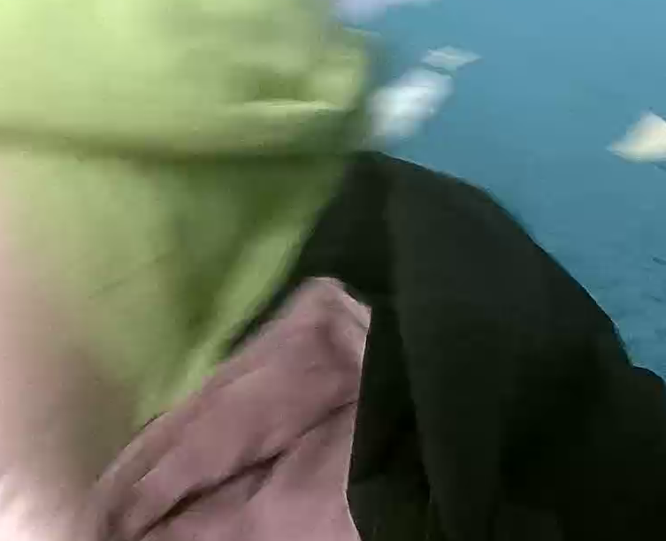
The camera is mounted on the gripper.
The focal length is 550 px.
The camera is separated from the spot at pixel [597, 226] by 0.261 meters.
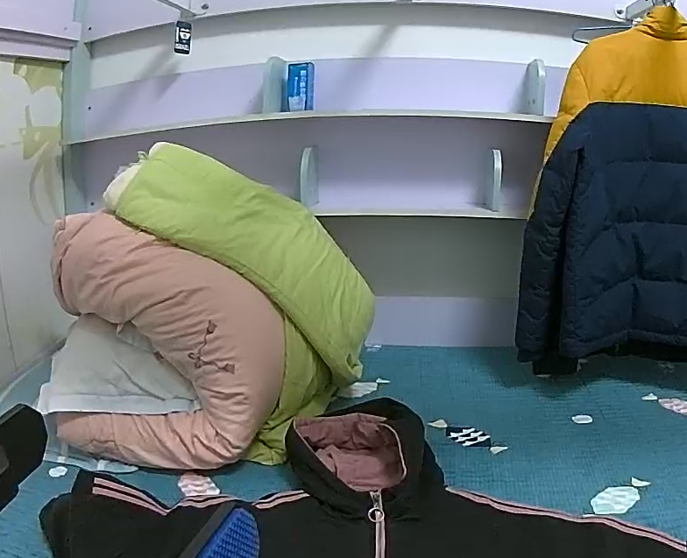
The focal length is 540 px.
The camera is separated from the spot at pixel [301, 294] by 1.018 meters.
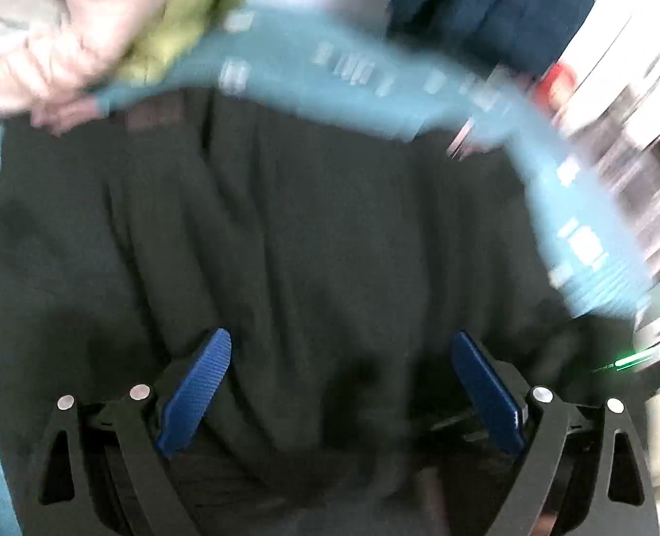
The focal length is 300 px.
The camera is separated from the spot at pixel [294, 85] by 0.396 meters.
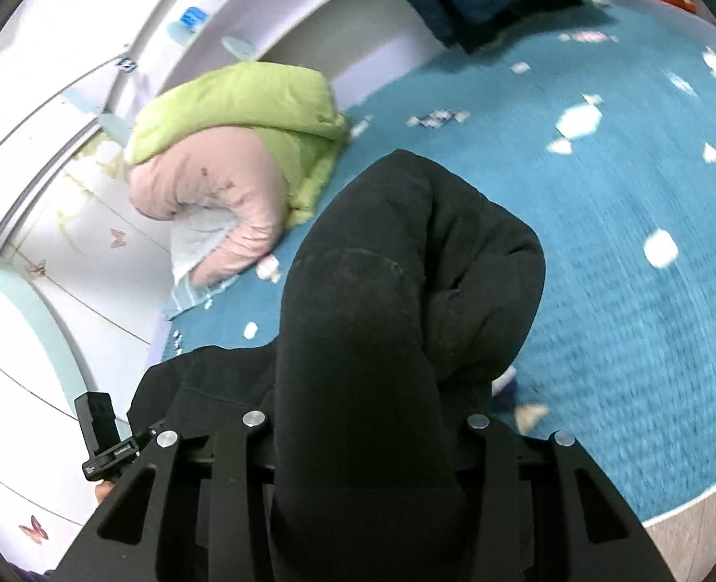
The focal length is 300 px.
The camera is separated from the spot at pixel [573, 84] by 0.369 meters.
